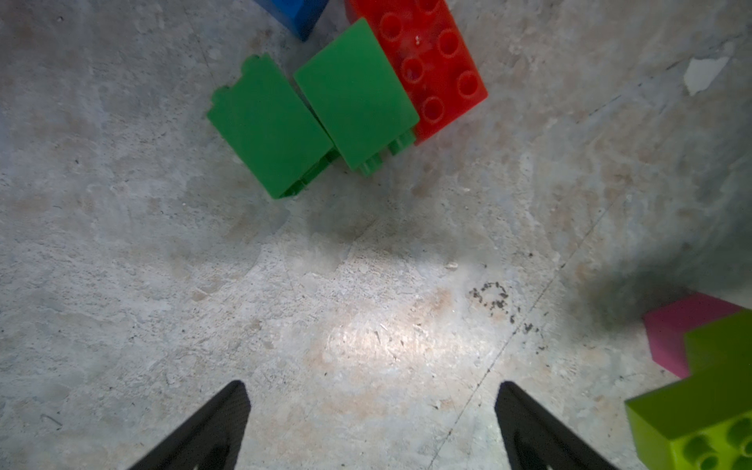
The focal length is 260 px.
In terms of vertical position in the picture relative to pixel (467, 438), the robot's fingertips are further up.
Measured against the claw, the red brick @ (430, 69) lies right.
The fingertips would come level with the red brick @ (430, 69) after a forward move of 6.2 cm.
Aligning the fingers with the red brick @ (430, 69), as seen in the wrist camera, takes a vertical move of 9.7 cm up.
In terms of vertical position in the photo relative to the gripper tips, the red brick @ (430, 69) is further up.
